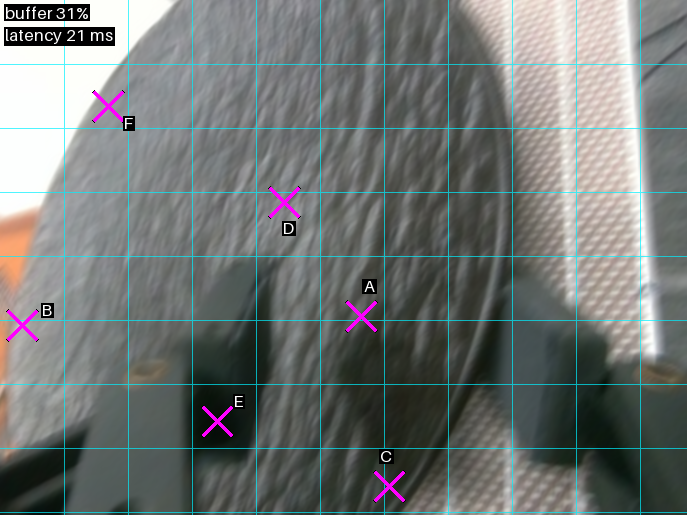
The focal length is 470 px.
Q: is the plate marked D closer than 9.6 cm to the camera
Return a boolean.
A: False
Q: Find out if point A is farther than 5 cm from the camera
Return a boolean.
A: True
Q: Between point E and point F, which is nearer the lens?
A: point E
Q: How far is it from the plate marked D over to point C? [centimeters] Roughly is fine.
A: 8
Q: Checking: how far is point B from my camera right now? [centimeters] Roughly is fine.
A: 19
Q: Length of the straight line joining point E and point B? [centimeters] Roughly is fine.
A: 16
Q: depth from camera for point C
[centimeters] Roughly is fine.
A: 9
